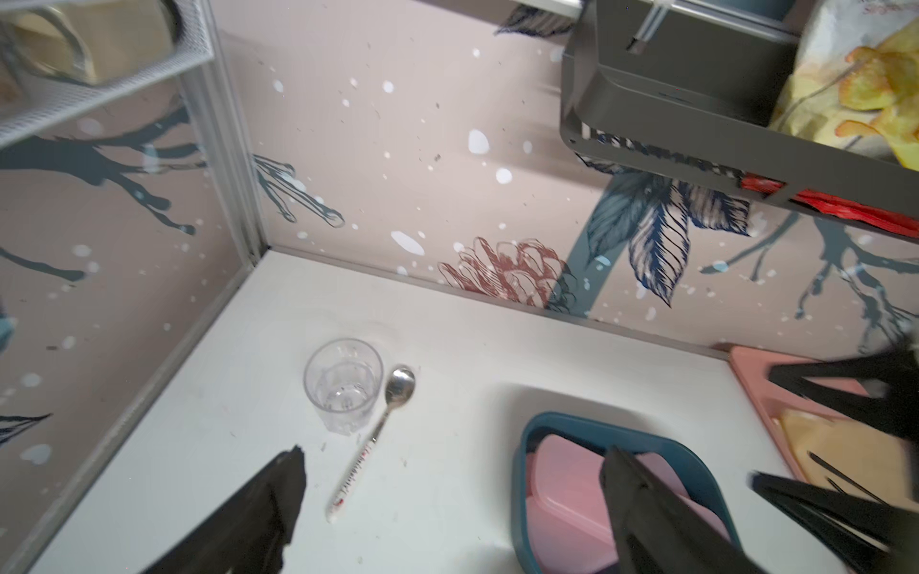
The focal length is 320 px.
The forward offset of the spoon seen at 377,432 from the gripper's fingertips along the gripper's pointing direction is twenty-two centimetres.
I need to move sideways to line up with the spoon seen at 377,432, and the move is ten centimetres left.
